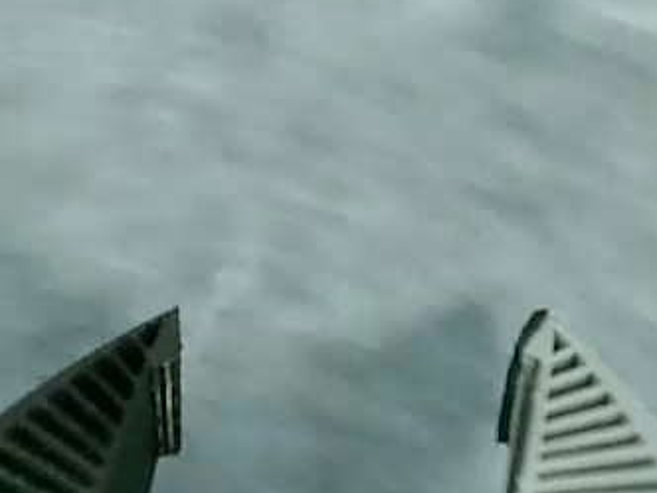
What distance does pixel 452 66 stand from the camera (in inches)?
5.34

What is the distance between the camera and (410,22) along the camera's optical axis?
137mm

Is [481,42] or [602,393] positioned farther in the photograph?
[481,42]

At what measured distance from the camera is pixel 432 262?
0.135 metres

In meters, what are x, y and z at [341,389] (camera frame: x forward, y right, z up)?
(0.137, 0.002, -0.021)

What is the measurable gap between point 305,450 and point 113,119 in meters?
0.062

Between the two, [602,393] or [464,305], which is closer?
[602,393]

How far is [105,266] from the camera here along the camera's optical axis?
0.145 metres

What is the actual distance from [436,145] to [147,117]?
0.155 ft

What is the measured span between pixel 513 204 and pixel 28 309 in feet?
0.263

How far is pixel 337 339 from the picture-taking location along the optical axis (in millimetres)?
137

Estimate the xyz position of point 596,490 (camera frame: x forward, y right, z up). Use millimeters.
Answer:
(94, 26, -24)

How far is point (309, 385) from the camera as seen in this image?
5.42 inches

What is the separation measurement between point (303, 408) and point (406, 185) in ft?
0.122

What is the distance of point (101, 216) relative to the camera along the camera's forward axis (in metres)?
0.146

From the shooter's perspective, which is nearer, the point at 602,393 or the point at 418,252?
the point at 602,393

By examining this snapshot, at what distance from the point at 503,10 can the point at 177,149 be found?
54 mm

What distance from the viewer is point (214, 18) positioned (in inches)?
5.65

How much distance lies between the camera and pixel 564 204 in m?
0.131

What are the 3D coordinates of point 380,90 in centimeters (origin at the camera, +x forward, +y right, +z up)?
(13.7, 0.8, 2.4)

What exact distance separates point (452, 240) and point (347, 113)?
0.025 metres
